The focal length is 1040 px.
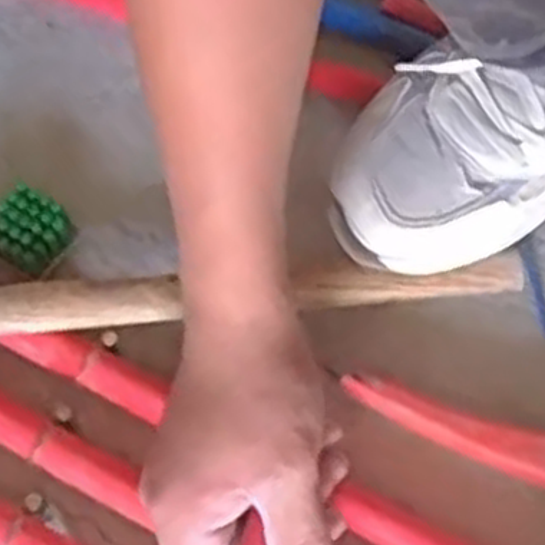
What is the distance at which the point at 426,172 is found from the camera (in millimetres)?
527

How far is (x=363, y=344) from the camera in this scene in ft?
1.805

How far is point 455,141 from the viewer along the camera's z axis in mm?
527

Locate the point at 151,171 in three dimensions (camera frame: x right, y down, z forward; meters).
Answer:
(-0.071, -0.060, 0.616)

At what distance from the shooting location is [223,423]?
1.474ft

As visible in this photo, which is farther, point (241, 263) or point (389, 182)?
point (389, 182)

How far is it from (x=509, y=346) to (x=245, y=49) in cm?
24.0

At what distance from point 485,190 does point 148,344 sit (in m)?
0.191

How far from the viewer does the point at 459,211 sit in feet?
1.726

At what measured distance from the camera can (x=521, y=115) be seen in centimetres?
51.4

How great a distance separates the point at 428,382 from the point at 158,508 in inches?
6.19

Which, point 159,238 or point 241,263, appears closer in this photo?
point 241,263

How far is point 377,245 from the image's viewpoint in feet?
1.767

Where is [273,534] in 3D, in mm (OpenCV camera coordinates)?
(1, 108, 450)

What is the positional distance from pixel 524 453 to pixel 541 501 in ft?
0.111

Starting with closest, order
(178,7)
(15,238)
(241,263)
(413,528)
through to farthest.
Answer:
(178,7), (241,263), (413,528), (15,238)

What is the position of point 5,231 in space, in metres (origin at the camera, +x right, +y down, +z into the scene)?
(-0.141, -0.023, 0.570)

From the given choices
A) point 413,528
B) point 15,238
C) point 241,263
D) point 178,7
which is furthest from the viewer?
point 15,238

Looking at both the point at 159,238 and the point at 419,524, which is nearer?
the point at 419,524

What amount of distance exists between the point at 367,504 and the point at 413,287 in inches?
4.49

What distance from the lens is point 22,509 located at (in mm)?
520

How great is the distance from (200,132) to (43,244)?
18.0cm

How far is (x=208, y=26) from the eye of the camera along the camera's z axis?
40.8 centimetres
